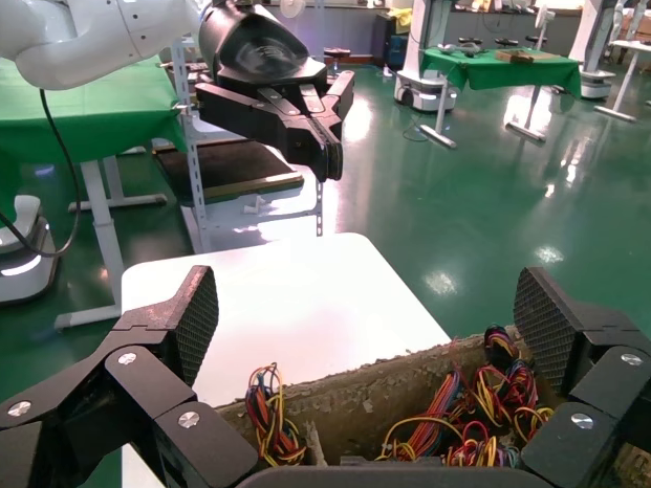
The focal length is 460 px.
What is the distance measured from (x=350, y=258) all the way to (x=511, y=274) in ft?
4.560

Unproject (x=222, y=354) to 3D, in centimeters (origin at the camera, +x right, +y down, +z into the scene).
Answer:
(-18.0, 19.4, 80.3)

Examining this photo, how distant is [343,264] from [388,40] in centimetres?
523.9

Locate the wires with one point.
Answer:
(485, 396)

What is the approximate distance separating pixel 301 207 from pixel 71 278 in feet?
3.655

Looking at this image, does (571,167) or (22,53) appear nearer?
(22,53)

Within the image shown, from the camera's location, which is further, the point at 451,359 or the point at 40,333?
the point at 40,333

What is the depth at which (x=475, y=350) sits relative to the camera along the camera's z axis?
1.539 ft

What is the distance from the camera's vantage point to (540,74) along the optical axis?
3392 mm

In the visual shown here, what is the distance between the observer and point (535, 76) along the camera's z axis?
11.113ft

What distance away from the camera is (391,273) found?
40.31 inches

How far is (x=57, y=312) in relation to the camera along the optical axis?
189.4 centimetres

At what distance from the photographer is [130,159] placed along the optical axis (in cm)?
327.2

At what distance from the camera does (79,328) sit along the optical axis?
1.813 metres

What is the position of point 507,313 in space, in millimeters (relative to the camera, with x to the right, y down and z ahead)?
(780, 298, 1929)

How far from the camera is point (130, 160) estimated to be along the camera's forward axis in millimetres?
3248

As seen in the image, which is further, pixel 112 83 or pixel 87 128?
pixel 112 83

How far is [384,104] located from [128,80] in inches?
128.06
